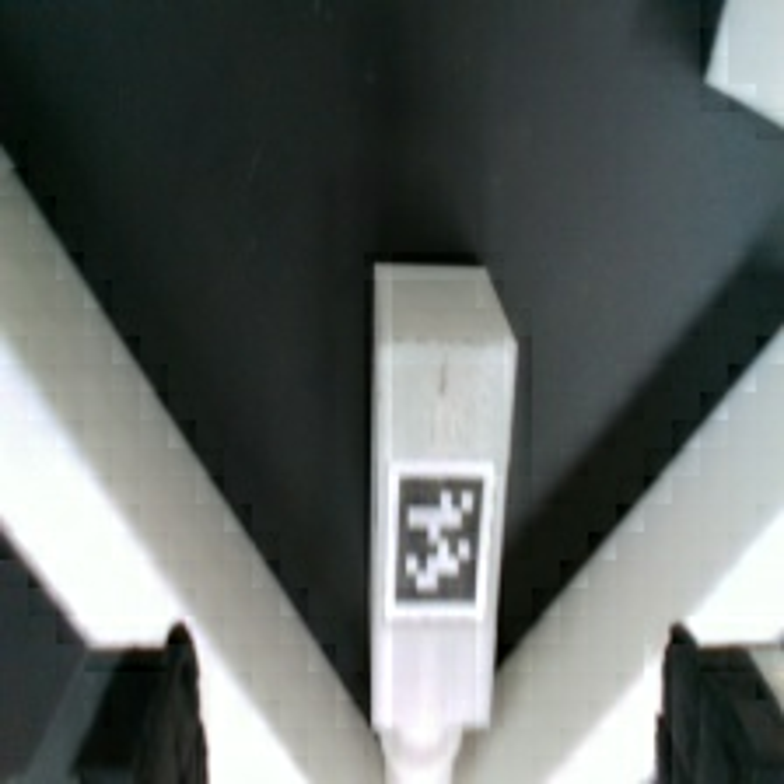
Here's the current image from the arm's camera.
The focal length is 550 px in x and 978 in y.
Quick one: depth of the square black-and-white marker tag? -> ~128mm.
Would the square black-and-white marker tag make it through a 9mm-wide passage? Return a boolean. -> False
